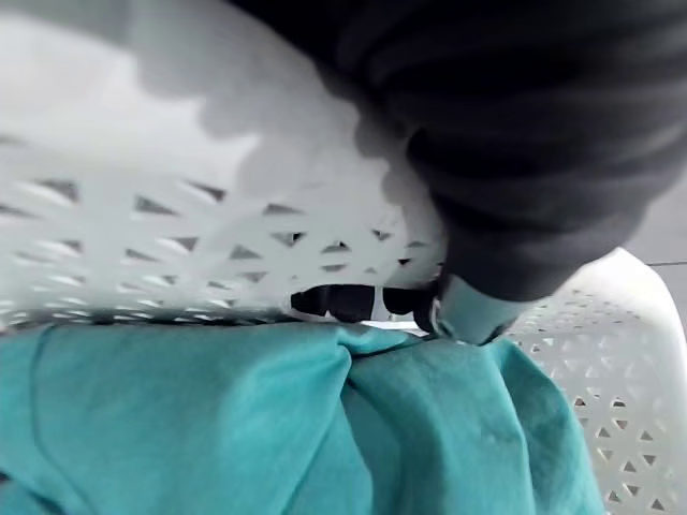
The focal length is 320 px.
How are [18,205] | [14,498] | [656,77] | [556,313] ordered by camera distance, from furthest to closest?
[556,313] > [14,498] > [18,205] > [656,77]

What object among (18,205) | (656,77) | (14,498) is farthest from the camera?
(14,498)

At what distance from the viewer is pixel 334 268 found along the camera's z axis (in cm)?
9.5

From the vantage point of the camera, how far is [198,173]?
0.061m

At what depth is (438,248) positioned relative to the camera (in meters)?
0.086

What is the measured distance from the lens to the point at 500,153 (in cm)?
4.8

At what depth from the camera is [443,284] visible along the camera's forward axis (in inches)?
3.51

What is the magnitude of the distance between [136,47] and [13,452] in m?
0.123

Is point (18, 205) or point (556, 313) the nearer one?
point (18, 205)

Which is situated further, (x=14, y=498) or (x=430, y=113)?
(x=14, y=498)

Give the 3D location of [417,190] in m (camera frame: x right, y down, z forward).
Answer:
(0.014, -0.016, 0.068)

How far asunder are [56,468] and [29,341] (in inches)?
1.59

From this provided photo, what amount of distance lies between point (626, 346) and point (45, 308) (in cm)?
25.6

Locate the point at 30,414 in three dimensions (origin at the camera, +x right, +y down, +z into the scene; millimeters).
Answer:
(-99, 45, 100)

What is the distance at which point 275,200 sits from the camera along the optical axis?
0.223 feet

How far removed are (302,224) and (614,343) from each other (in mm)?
192

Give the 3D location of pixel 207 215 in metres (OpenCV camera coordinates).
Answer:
(-0.031, -0.011, 0.070)

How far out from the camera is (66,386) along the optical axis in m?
0.105

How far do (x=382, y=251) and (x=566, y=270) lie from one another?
0.137 ft

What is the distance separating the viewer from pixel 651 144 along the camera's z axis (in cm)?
4.6

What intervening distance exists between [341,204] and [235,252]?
32 mm

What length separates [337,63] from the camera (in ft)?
0.165

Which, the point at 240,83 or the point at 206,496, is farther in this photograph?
the point at 206,496
